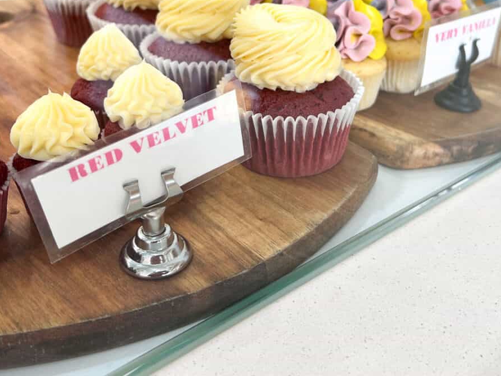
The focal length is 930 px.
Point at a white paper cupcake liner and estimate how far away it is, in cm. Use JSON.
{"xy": [300, 138], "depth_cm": 46.7}
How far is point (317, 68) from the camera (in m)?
0.468
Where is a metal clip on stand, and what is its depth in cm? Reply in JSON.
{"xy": [154, 235], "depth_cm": 41.6}
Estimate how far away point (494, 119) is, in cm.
53.9
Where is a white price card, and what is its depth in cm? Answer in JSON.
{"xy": [129, 158], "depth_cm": 39.0}
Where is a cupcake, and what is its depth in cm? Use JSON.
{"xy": [291, 89], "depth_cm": 47.0}
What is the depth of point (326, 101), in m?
0.475
